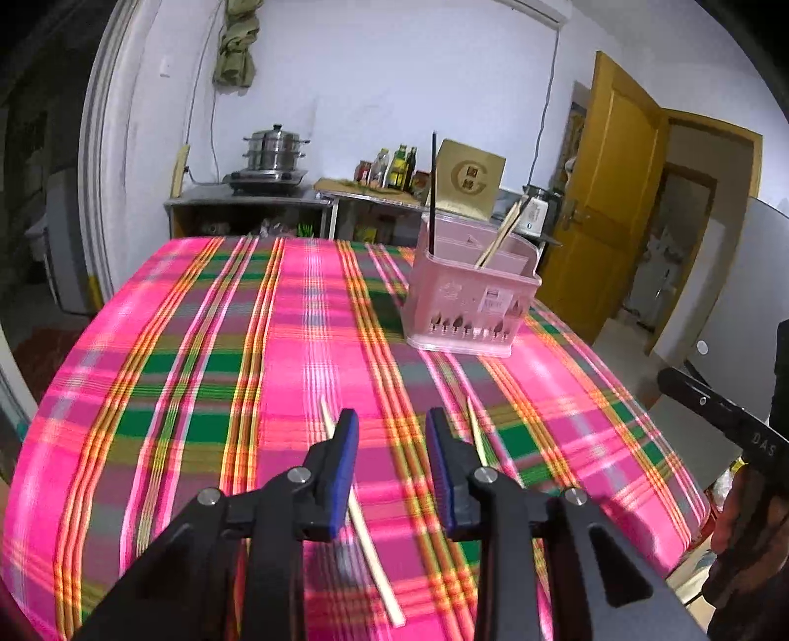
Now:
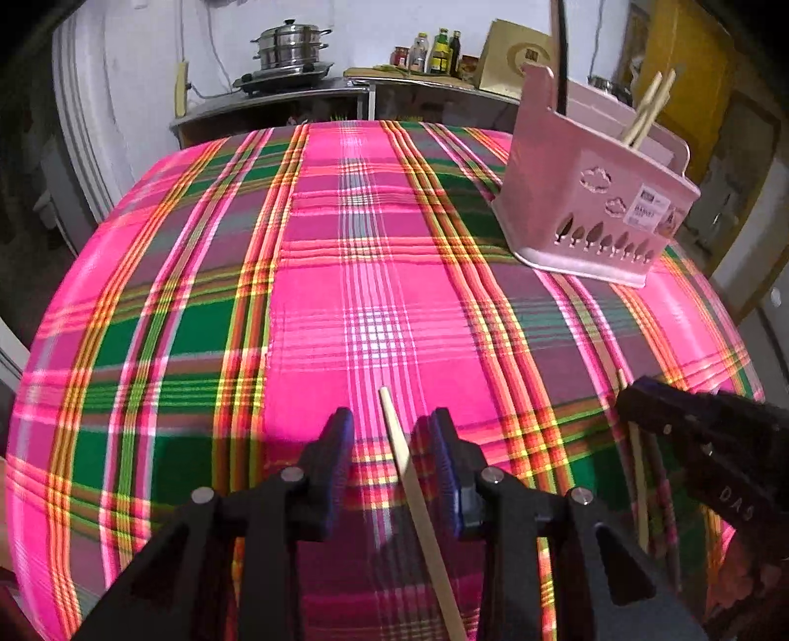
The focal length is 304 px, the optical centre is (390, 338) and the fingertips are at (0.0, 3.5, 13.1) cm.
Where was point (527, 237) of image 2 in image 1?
[414, 329]
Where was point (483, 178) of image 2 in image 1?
[399, 291]
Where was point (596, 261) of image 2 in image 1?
[465, 340]
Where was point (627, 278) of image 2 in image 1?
[492, 351]
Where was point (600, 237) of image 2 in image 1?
[463, 324]
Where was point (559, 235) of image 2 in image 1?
[433, 326]
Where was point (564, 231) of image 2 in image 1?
[436, 323]
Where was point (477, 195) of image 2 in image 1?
[392, 303]
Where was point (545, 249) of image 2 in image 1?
[426, 335]
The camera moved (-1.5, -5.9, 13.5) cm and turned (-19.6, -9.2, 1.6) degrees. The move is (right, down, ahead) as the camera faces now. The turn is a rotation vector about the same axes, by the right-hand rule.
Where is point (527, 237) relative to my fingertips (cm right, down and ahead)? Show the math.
Match in image 1: (414, 329)
Lens distortion: too large to triangulate
Depth by eye ≈ 18.9 cm
Right of the camera ≈ 9.6 cm
Down from the camera ≈ -7.0 cm
Offset = (right, down, depth) - fingertips = (9.6, -7.0, 18.9) - (0.0, 3.5, 13.1) = (9.6, -10.5, 5.8) cm
If I closed now, would that point be between the fingertips? no
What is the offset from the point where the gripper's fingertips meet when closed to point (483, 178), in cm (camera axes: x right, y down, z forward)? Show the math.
Match in image 1: (399, 291)
Lens distortion: too large to triangulate
Depth by eye ≈ 27.7 cm
Right of the camera ≈ 9.8 cm
Down from the camera ≈ -16.8 cm
Offset = (right, down, depth) - fingertips = (9.8, -16.8, 27.7) - (0.0, 3.5, 13.1) = (9.8, -20.3, 14.6) cm
If I closed now, would that point be between the fingertips? no
